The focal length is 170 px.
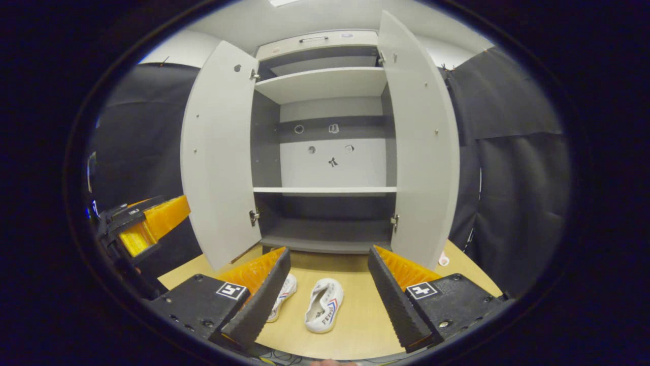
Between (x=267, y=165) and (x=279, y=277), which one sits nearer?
(x=279, y=277)

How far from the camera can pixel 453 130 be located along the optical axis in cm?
14.5

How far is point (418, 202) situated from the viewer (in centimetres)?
27.3

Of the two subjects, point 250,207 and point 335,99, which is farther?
point 335,99

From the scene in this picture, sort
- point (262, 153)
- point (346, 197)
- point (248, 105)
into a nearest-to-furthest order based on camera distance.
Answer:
point (248, 105)
point (262, 153)
point (346, 197)

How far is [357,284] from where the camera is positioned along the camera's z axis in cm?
42.5

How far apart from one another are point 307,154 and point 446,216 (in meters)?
0.642

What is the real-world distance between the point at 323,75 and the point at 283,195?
622 millimetres

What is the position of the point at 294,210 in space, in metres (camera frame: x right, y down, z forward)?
(-0.158, 0.130, 0.788)

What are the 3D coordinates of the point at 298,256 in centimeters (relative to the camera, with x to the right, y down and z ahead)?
(-11.1, 31.7, 59.7)

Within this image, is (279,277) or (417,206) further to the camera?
(417,206)

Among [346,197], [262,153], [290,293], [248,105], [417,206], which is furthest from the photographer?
[346,197]

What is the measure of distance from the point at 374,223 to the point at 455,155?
560 millimetres

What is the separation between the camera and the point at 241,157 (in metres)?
0.458

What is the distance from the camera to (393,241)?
430 mm

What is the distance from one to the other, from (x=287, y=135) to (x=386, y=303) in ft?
2.554

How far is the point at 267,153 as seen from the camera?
0.628 meters

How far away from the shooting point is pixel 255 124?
0.517 metres

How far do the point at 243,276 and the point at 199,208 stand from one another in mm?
317

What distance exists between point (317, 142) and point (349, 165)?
0.611 feet

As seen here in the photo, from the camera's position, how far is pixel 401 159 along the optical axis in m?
0.364

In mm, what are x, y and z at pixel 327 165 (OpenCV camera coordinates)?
(7, -106, 719)

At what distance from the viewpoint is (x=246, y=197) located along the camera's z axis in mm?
486
